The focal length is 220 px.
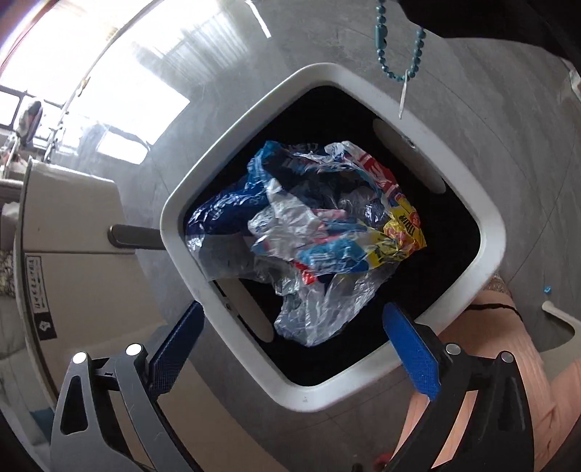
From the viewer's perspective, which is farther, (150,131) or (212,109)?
(150,131)

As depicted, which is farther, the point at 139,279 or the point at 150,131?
the point at 150,131

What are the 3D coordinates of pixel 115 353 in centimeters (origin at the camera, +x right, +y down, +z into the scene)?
(-22.2, 14.0, 19.0)

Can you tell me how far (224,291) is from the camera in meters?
0.159

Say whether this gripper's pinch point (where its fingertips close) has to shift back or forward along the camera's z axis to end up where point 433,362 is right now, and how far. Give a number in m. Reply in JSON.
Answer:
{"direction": "back", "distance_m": 0.072}

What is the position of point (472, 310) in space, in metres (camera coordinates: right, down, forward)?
(0.200, 0.075, 0.177)

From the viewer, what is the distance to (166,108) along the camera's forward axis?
0.582m

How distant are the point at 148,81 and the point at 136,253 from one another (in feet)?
2.964

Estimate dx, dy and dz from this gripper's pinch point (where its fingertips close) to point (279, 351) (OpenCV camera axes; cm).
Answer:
(-0.8, 4.8, 2.6)

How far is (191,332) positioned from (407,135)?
0.169 meters

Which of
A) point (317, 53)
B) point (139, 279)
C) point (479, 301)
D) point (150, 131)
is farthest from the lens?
point (150, 131)

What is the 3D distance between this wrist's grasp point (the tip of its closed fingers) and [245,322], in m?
0.046

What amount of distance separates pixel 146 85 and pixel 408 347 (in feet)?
3.884

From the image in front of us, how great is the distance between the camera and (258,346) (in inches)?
5.79

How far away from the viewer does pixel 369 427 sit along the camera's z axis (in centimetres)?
36.8

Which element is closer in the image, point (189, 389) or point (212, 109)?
point (189, 389)

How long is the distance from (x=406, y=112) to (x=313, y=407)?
214mm

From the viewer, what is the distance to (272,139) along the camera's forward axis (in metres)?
0.161

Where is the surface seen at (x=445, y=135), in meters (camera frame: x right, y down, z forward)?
(0.323, -0.225, 0.346)

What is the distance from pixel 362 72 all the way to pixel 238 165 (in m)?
0.472

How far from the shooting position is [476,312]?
0.174 meters

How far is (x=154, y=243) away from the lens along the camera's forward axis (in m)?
0.384

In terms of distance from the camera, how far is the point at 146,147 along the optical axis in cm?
59.4

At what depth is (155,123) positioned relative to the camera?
1.944 feet

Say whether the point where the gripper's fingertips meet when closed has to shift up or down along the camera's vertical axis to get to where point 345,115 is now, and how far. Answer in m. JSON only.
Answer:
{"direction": "up", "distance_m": 0.142}

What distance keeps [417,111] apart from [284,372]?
0.519 m

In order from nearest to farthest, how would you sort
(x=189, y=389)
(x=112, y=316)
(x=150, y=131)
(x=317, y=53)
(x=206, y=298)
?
(x=206, y=298) < (x=112, y=316) < (x=189, y=389) < (x=317, y=53) < (x=150, y=131)
